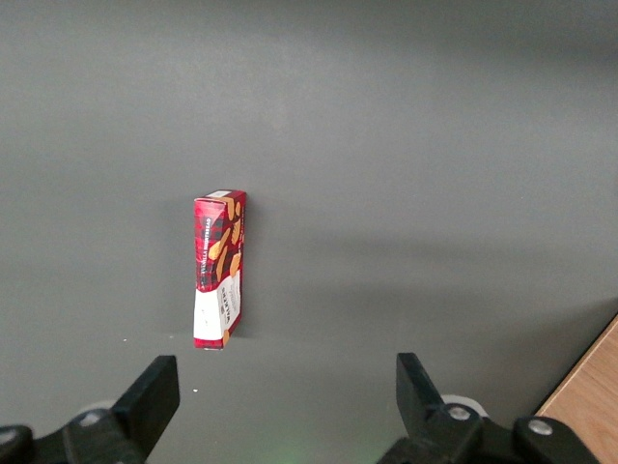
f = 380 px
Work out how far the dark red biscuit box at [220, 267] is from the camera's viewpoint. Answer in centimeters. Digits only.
47.0
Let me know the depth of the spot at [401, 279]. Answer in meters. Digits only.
0.562
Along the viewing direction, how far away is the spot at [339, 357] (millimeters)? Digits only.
599
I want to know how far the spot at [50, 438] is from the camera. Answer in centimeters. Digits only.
9.6
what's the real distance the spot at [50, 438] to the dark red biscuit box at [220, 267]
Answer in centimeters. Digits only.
37.7
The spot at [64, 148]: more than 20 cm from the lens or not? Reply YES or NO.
YES
